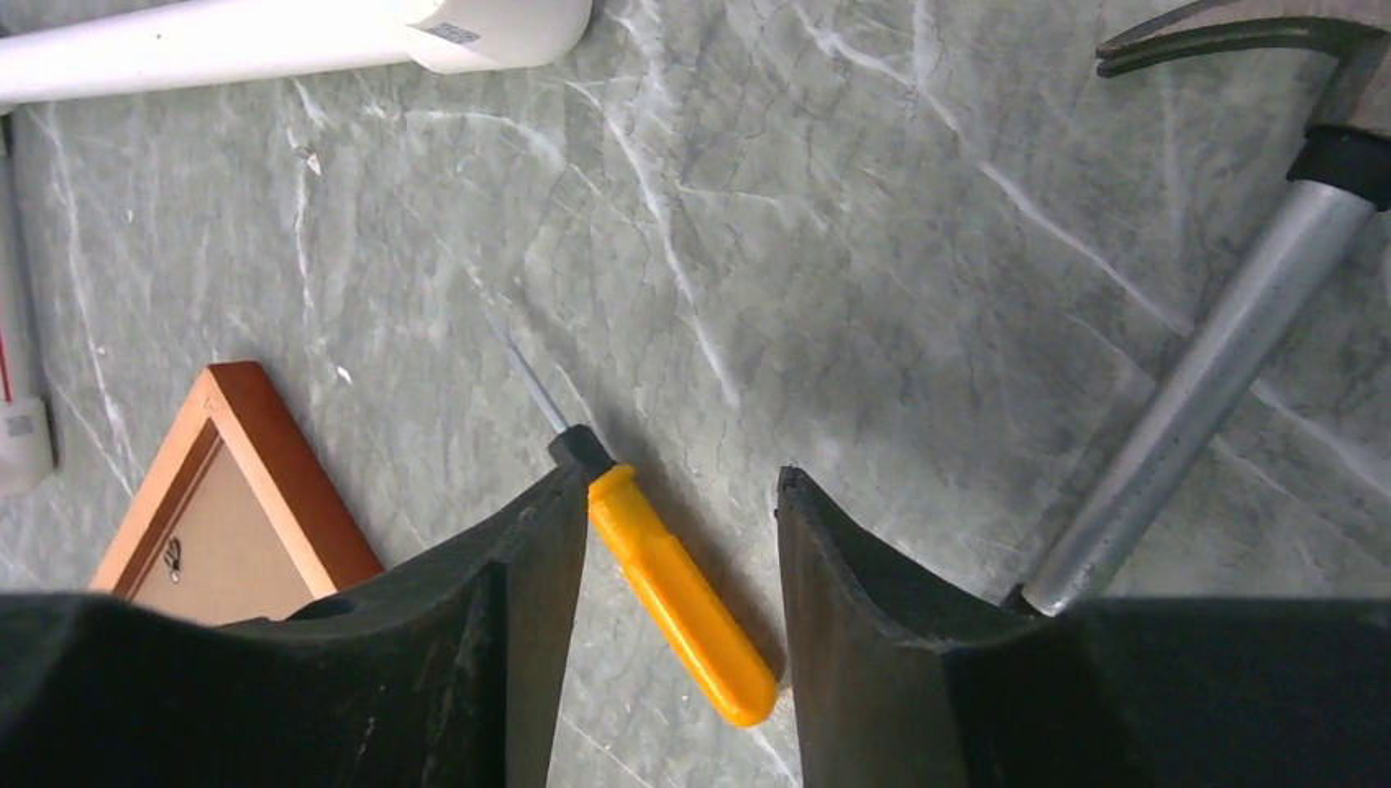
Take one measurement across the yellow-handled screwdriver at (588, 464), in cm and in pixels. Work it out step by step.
Physical size ~ 13.8 cm
Endpoints: (485, 313), (763, 720)
Size in the image = sqrt((763 - 485)**2 + (720 - 313)**2) = 493 px
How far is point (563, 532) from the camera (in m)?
0.122
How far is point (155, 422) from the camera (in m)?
0.326
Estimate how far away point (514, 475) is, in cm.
22.0
